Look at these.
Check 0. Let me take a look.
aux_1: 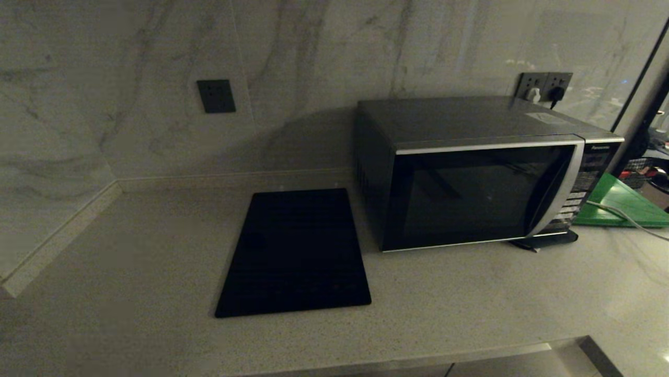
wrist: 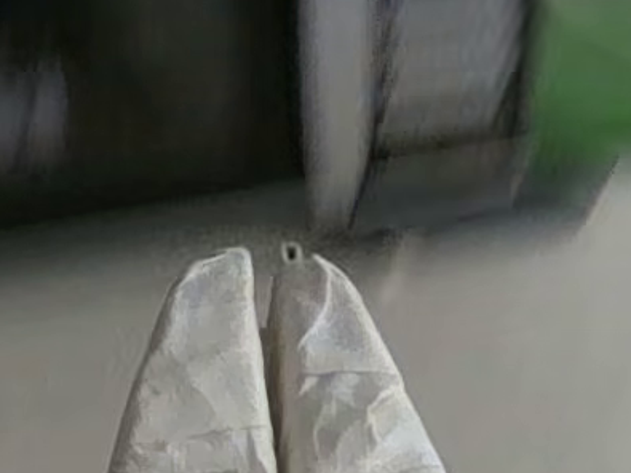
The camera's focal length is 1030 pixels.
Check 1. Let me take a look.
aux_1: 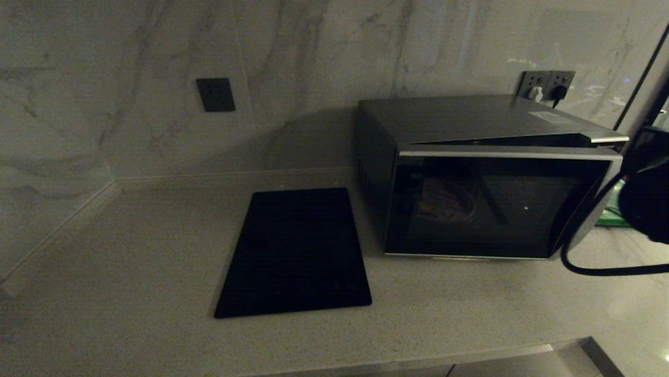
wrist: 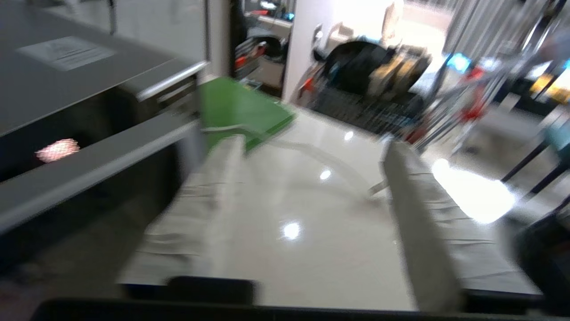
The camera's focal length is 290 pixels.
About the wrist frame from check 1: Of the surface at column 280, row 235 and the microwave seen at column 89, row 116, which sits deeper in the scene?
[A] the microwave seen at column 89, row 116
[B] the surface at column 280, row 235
B

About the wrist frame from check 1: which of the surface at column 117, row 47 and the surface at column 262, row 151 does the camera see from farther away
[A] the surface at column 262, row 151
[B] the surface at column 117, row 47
A

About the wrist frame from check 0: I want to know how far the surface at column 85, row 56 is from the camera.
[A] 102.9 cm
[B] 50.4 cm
B

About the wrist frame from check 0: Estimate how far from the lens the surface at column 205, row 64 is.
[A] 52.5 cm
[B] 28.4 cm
A

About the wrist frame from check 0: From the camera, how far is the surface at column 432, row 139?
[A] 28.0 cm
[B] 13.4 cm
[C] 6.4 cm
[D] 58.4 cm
D

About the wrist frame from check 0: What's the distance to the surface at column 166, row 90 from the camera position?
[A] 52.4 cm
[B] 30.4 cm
A

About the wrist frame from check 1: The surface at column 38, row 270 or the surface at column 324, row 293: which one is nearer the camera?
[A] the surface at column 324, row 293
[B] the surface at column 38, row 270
B

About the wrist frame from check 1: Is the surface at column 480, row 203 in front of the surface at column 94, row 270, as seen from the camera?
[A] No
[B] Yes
A

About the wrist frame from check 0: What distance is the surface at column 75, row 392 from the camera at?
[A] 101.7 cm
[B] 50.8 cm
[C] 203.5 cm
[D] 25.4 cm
B

